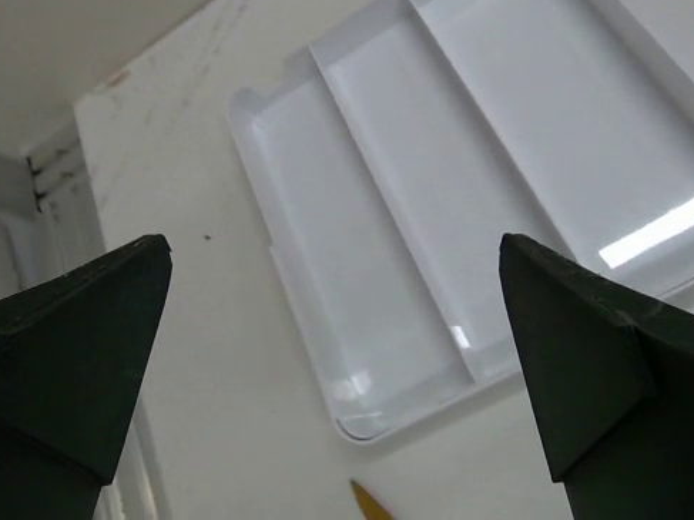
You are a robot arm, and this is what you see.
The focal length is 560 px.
### What's the spacing between the jaw tips and the white three-compartment tray at (540, 107)? Measure in m. Reply in plain English.
It's 0.260 metres.

